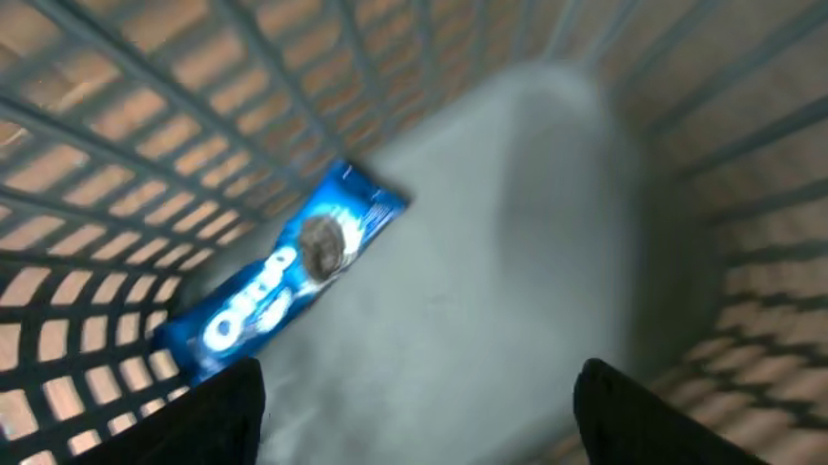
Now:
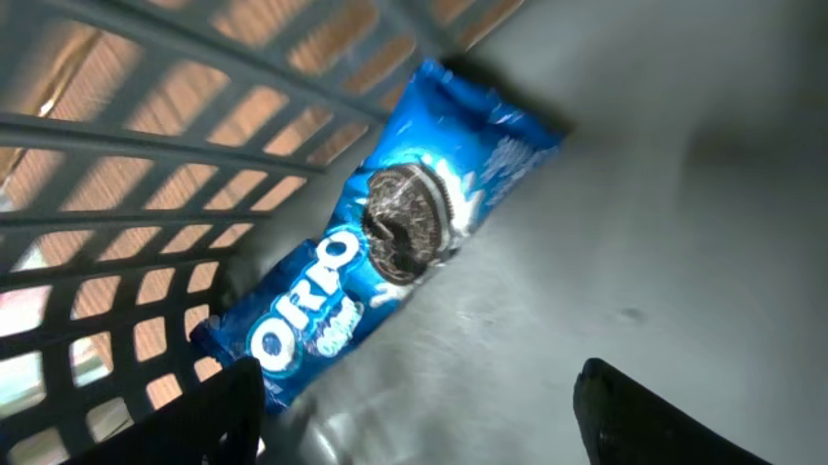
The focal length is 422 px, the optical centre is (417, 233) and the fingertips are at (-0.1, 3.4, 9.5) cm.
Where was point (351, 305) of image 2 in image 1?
[286, 295]
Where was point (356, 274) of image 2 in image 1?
[291, 275]
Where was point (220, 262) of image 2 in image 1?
[181, 281]
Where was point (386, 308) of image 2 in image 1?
[306, 298]
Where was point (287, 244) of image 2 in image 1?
[233, 269]
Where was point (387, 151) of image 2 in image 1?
[311, 209]
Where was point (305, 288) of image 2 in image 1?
[255, 286]
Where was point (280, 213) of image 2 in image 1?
[230, 249]
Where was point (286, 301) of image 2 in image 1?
[239, 297]
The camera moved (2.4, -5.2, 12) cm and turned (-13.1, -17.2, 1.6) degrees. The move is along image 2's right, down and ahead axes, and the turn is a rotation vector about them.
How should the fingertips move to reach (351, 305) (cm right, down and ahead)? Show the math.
Same point in image 1: (286, 295)
Lens distortion: small
Corrected for the turn = (286, 295) rotated by (13.1, 17.2, -1.6) degrees = (418, 198)
Parallax in y = 198 - 305 = -107 px
Pixels from centre = 198 - 233 = -35 px
Depth = (focal length * move down - pixels from centre * move ahead) / parallax = (422 * (-5.2) - (-35) * 12) / (-107) = (-2194.4 - (-420)) / (-107) = -1774.4 / (-107) = 16.6 cm
Right of the camera = (x - centre x) * depth / focal length = (351 - 417) * 16.6 / 422 = -2.6 cm
Down from the camera = (y - centre y) * depth / focal length = (305 - 233) * 16.6 / 422 = 2.8 cm
Offset = (right, down, depth) - fingertips = (-2.6, 2.8, 16.6) - (-0.1, 3.4, 9.5) = (-2.5, -0.6, 7.1) cm
Between the fingers? no
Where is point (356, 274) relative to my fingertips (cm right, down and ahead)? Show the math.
Same point in image 1: (291, 275)
Lens distortion: small
Corrected for the turn = (291, 275) rotated by (13.1, 17.2, -1.6) degrees = (421, 179)
Parallax in y = 179 - 274 = -95 px
Pixels from centre = 179 - 233 = -54 px
Depth = (focal length * move down - pixels from centre * move ahead) / parallax = (422 * (-5.2) - (-54) * 12) / (-95) = (-2194.4 - (-648)) / (-95) = -1546.4 / (-95) = 16.3 cm
Right of the camera = (x - centre x) * depth / focal length = (356 - 417) * 16.3 / 422 = -2.4 cm
Down from the camera = (y - centre y) * depth / focal length = (274 - 233) * 16.3 / 422 = 1.6 cm
Offset = (right, down, depth) - fingertips = (-2.4, 1.6, 16.3) - (-0.1, 3.4, 9.5) = (-2.3, -1.8, 6.8) cm
Between the fingers? no
